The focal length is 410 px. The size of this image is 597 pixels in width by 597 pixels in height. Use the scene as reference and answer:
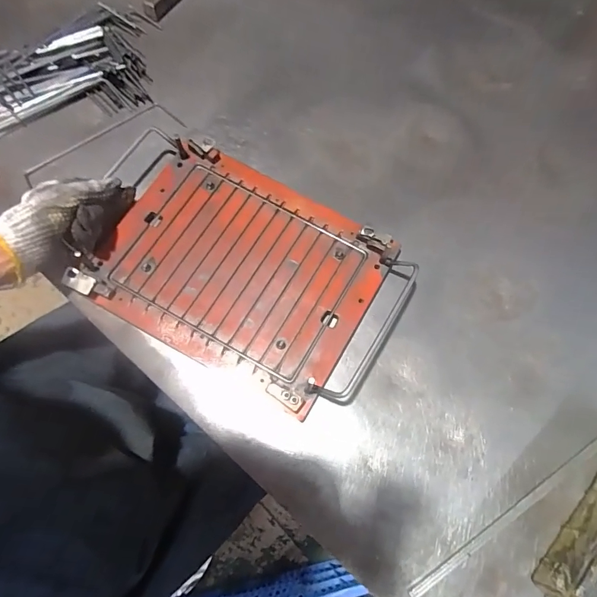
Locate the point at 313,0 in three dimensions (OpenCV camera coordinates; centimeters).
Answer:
(2.5, -46.4, 71.5)

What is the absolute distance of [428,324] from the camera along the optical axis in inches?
18.74

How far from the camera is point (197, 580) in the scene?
36.97 inches

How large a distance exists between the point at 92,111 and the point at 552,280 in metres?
0.635

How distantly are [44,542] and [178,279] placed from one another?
0.985 ft

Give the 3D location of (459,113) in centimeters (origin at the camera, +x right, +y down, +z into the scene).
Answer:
(23.1, -25.7, 61.7)

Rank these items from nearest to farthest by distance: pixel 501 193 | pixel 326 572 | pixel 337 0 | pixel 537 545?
1. pixel 537 545
2. pixel 501 193
3. pixel 337 0
4. pixel 326 572

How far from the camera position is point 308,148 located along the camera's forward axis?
0.584 m

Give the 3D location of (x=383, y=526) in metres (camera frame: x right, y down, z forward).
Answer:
(0.087, 0.234, 0.389)

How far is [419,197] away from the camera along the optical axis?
55.6 cm

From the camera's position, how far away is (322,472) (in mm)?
407

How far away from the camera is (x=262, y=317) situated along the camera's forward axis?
1.518 feet

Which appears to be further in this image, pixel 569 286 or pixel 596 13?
pixel 596 13

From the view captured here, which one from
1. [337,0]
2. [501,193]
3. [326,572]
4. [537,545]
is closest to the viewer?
[537,545]

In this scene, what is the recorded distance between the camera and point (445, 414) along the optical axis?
0.435 metres

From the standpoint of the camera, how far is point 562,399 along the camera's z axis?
442 millimetres

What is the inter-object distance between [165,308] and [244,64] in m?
0.396

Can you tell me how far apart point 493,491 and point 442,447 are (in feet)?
0.218

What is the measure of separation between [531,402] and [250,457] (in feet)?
1.038

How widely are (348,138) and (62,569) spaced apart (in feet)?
1.847

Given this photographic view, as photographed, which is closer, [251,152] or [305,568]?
[251,152]

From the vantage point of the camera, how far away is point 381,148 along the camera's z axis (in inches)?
23.07
